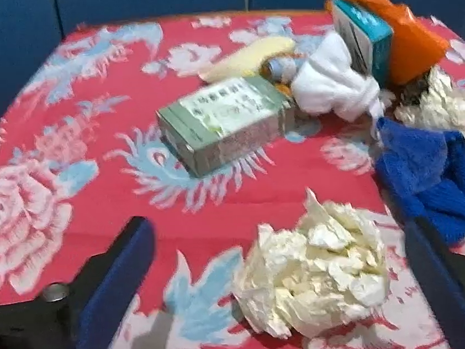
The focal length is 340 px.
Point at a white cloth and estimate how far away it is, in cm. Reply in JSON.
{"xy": [334, 85], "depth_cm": 23.8}
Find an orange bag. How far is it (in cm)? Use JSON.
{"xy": [412, 41], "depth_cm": 22.0}
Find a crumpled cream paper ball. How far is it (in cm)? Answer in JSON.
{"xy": [315, 270], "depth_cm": 12.9}
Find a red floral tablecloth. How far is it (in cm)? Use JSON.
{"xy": [31, 223], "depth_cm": 17.5}
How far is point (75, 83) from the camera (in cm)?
31.1
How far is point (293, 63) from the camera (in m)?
0.277
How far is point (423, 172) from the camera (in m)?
0.192
